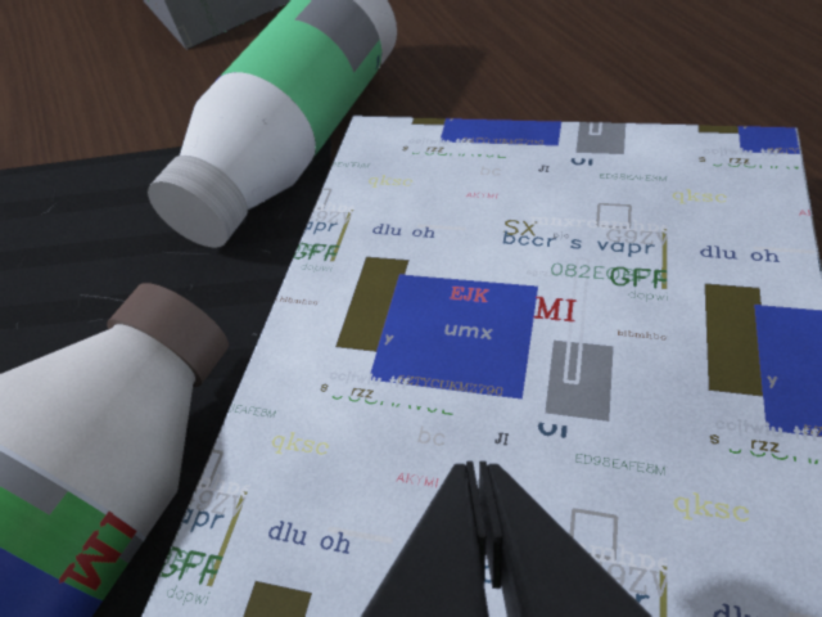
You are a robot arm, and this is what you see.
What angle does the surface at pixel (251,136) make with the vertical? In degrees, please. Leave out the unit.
42
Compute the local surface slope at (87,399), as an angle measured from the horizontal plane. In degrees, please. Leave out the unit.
39
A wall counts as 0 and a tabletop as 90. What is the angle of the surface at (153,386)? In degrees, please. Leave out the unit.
30
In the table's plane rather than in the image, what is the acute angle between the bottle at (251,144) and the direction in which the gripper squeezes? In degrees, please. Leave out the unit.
67
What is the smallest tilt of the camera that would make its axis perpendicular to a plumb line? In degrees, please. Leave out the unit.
52
